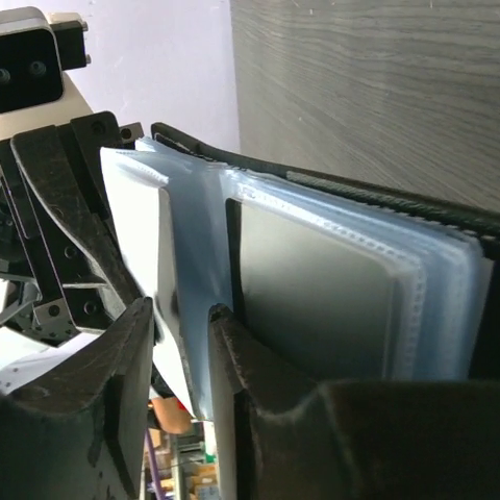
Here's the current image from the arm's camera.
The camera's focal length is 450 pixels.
Sweeping across the picture rightward, which of the blue sleeve at (195, 260) or the grey credit card at (314, 292) gets touched first? Format: JSON
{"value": "the blue sleeve"}
Seen from the camera, does reaching the blue sleeve at (195, 260) from its left put the hand between the grey credit card at (314, 292) and the blue sleeve at (195, 260)? Format: JSON
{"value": "no"}
